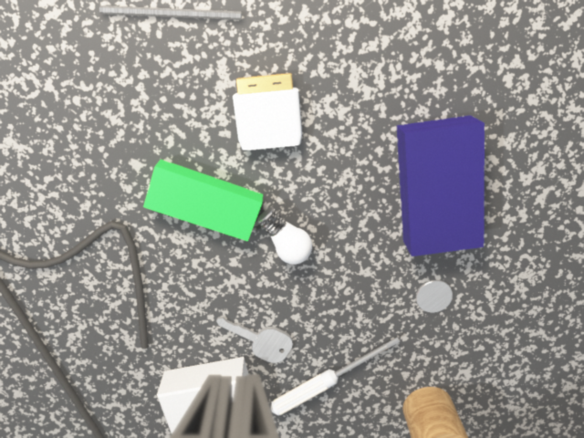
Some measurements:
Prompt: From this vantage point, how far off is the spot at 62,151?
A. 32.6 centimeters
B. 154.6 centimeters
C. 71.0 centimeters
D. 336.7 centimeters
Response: A

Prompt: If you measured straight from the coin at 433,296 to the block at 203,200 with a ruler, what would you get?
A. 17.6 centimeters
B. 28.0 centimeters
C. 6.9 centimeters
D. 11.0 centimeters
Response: A

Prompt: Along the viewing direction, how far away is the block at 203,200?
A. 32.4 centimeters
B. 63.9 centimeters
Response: A

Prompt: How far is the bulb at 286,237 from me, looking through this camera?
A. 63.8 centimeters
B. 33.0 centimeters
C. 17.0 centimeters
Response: B

